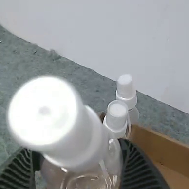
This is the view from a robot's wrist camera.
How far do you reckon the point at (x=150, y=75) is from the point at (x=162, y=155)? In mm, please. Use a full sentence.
The distance of the point at (x=150, y=75) from the point at (x=162, y=155) is about 195mm.
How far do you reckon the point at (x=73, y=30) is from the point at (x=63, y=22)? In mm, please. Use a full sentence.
The distance of the point at (x=73, y=30) from the point at (x=63, y=22) is about 31mm.
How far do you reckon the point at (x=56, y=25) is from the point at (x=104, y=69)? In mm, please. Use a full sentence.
The distance of the point at (x=56, y=25) from the point at (x=104, y=69) is about 163mm.
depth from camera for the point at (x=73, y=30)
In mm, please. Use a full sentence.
In this image, the depth of the point at (x=73, y=30) is roughly 529mm.
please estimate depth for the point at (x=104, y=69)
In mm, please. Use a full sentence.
From where the picture was taken, the point at (x=104, y=69) is about 535mm away.
